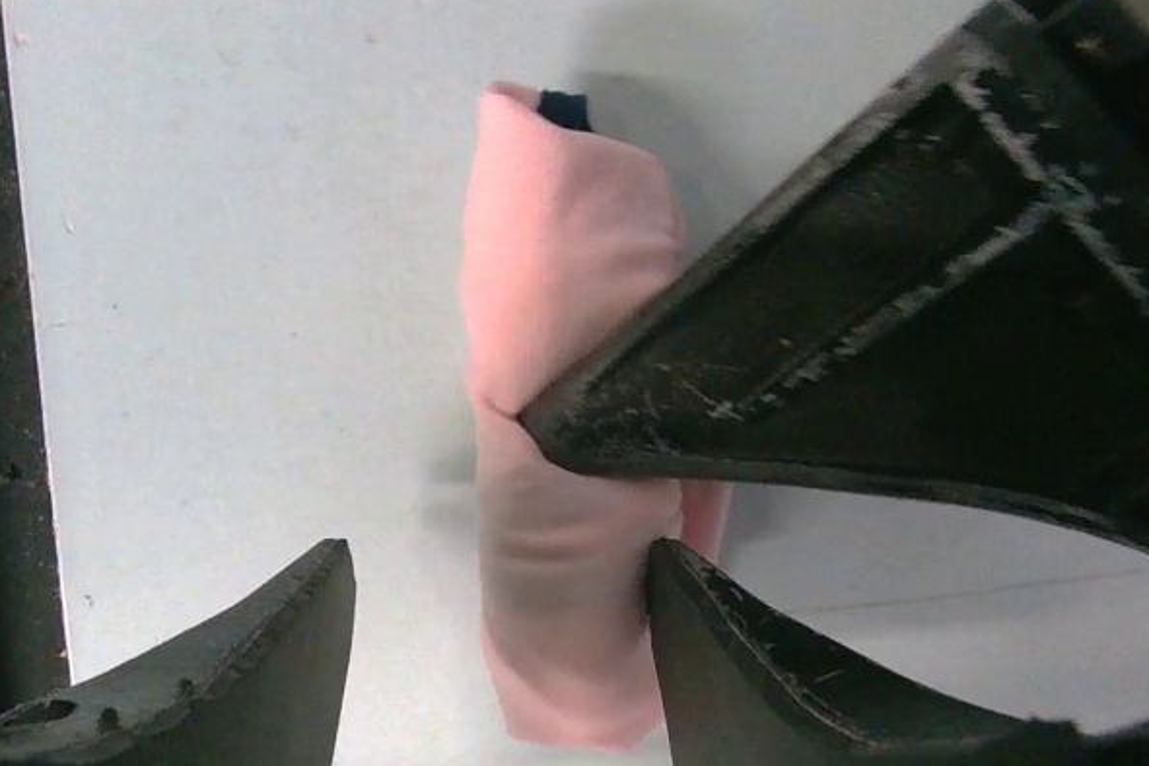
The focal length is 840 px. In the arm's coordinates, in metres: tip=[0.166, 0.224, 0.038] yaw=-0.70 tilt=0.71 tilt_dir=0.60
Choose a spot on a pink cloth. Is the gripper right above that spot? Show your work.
Pink cloth: pixel (572, 224)
Spot straight below the gripper: (499, 555)
Gap right in the picture ≈ 0.012 m
Gap up in the picture ≈ 0.057 m
Picture right, in the arm's axes = (cos(yaw), sin(yaw)) = (cos(-0.70), sin(-0.70)) = (0.765, -0.644)
Picture up, in the arm's axes = (-sin(yaw), cos(yaw)) = (0.644, 0.765)
Move = gap right × picture right + gap up × picture up = 0.012 × (0.765, -0.644) + 0.057 × (0.644, 0.765) = (0.046, 0.036) m
New position = tip + move = (0.166, 0.224) + (0.046, 0.036) = (0.212, 0.260) m
Distance to move = √(0.046² + 0.036²) = 0.058 m
Lined up (within 0.02 m)? 0.058 ≥ 0.02, so no
